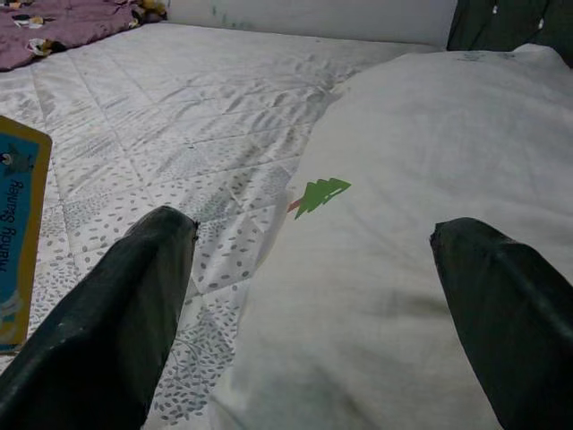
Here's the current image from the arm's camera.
From where the picture was taken, pixel column 417, row 145 is about 259 millimeters away.
Looking through the camera, pixel column 189, row 67 is about 955 millimeters away.
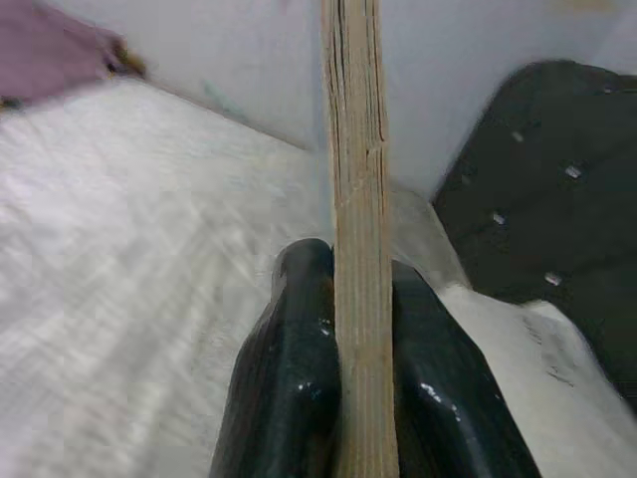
From where the picture was taken, pixel column 267, row 184 is about 1031 millimeters away.
Looking through the camera, pixel column 575, row 318 is about 696 millimeters away.
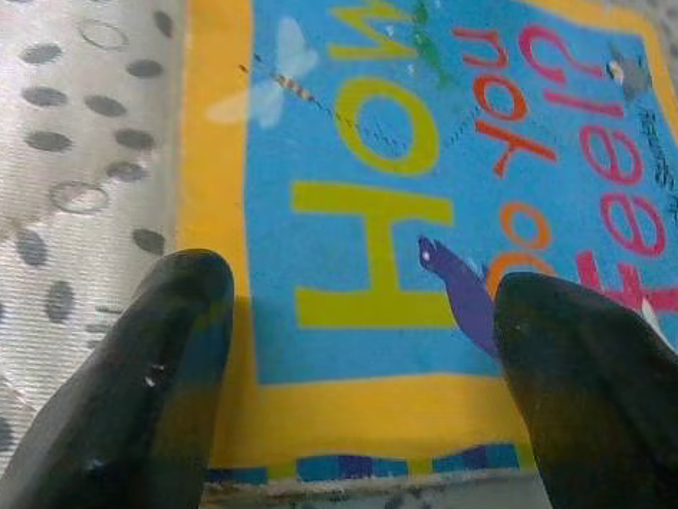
From where the picture was taken, pixel column 539, row 250 is about 144 millimeters away.
Looking through the camera, pixel column 437, row 334 is about 122 millimeters away.
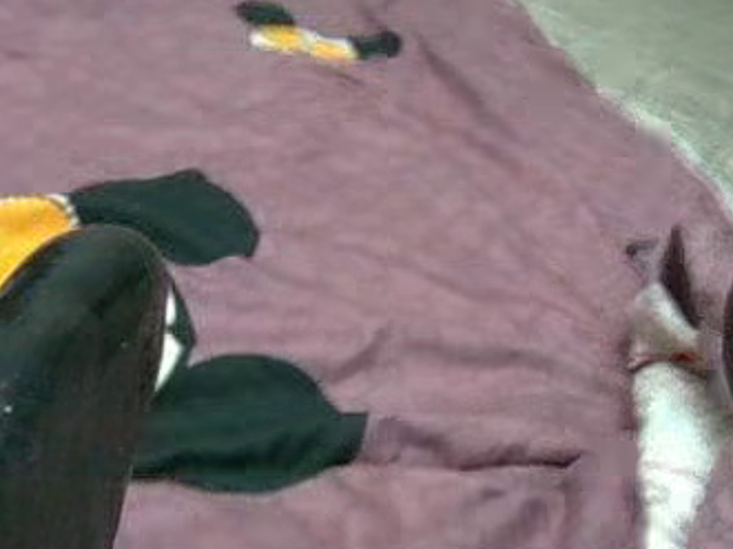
From where the picture was taken, pixel column 211, row 344 is about 383 millimeters away.
Looking through the camera, pixel column 537, row 523 is about 315 millimeters away.
